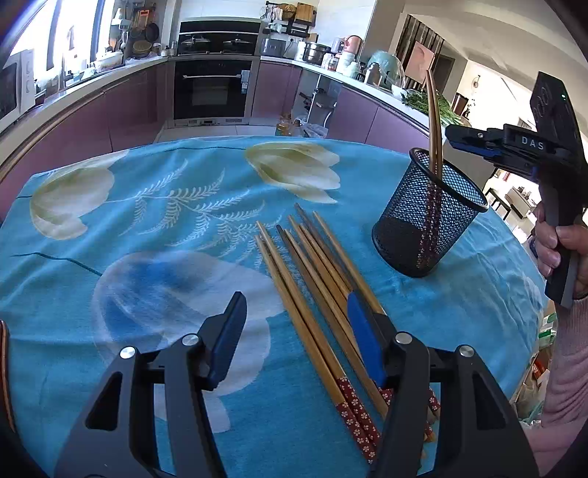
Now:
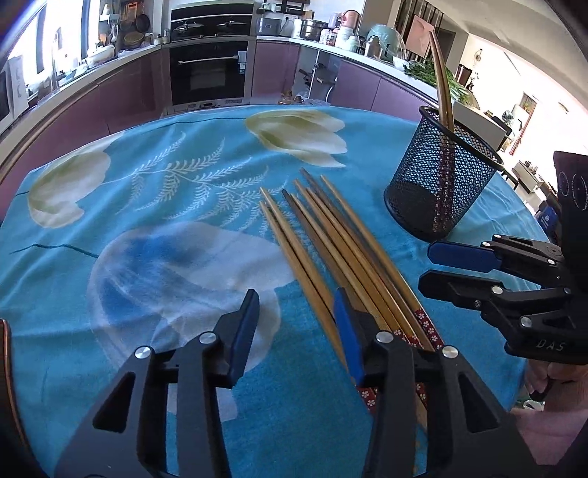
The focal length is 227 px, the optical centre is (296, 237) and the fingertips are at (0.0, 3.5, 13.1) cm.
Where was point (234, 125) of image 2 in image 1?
[234, 155]
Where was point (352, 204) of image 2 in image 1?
[342, 241]
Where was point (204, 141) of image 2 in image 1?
[205, 170]
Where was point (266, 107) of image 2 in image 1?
[266, 138]
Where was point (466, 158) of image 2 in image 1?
[450, 200]
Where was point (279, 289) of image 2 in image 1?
[270, 318]
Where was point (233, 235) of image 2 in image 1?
[230, 267]
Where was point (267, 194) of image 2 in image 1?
[263, 228]
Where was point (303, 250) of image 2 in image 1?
[294, 283]
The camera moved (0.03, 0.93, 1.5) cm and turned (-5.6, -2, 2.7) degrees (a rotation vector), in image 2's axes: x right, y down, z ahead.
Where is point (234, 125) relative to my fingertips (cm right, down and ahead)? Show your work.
Same point in image 1: (234, 155)
Lens distortion: too large to triangulate
Depth by eye ≈ 23.0 cm
Right of the camera ≈ -7.1 cm
Down from the camera ≈ -12.9 cm
From the fingertips = (right, down, depth) - fingertips = (-7.1, -12.9, 23.0) - (0.0, 3.5, 13.1) = (-7.1, -16.4, 9.9) cm
Would the fingertips close on that exact spot? no
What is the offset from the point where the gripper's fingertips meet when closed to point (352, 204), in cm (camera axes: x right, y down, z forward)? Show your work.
Same point in image 1: (342, 241)
Lens distortion: too large to triangulate
Depth by eye ≈ 19.3 cm
Right of the camera ≈ 5.0 cm
Down from the camera ≈ -2.9 cm
From the fingertips = (right, down, depth) - fingertips = (5.0, -2.9, 19.3) - (0.0, 3.5, 13.1) = (5.0, -6.4, 6.2) cm
Would the fingertips close on that exact spot? no
